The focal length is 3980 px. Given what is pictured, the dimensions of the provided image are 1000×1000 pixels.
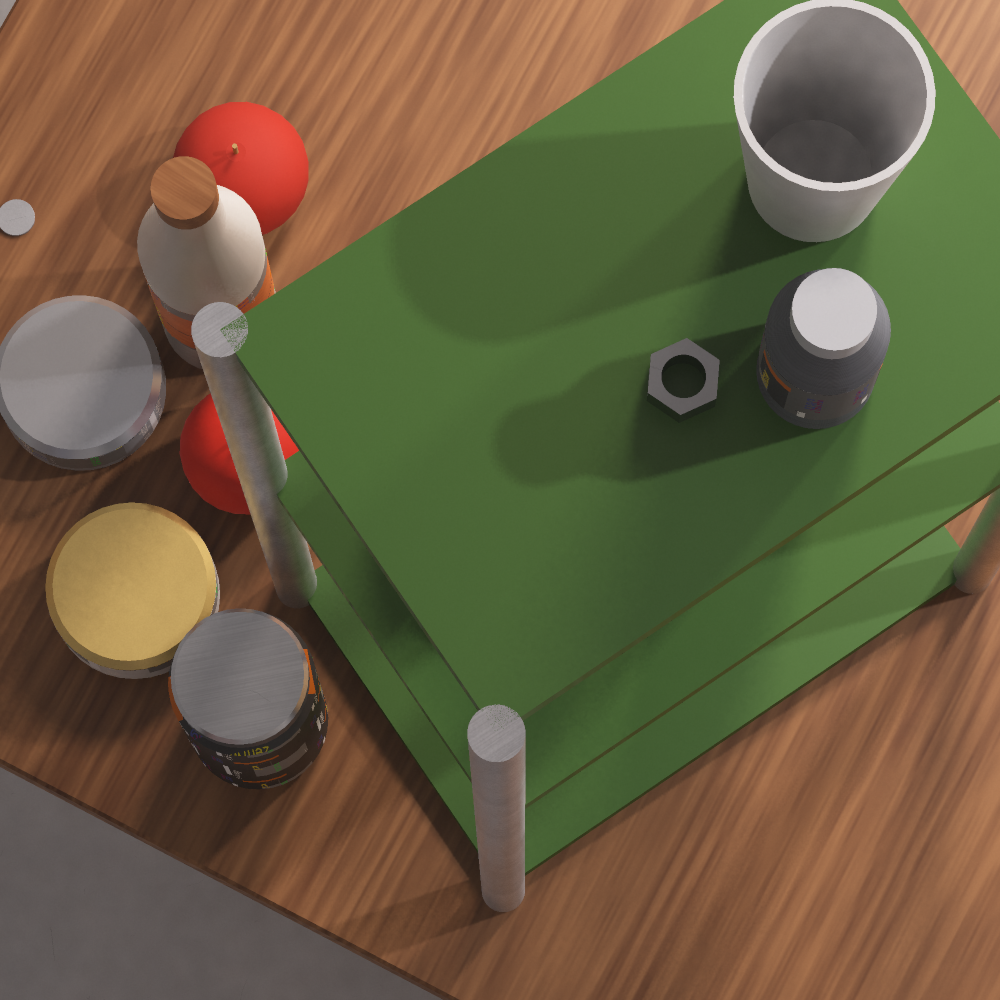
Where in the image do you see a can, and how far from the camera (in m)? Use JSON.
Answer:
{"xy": [80, 383], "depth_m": 1.997}

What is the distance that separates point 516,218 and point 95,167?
59.6cm

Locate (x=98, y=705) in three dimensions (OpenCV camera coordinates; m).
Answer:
(-0.202, 0.103, 1.998)

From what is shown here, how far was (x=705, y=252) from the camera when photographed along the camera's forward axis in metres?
1.502

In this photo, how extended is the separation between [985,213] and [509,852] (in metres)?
0.396

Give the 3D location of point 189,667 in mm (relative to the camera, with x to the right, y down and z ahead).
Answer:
(-145, 78, 1858)

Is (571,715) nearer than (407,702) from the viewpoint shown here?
Yes

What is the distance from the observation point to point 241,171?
6.529 feet

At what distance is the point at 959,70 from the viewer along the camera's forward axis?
2065 millimetres

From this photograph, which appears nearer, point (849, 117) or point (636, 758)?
point (849, 117)

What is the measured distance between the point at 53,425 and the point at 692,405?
0.595m

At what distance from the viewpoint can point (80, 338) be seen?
78.80 inches

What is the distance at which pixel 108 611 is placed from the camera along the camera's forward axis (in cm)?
197.3

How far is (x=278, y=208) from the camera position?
6.573 ft

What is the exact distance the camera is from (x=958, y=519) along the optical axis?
2.015 m

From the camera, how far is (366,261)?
1.502 metres

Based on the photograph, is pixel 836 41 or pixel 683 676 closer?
pixel 836 41

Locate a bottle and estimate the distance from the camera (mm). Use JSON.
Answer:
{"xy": [822, 348], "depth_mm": 1400}

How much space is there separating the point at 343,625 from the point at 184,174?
284 millimetres
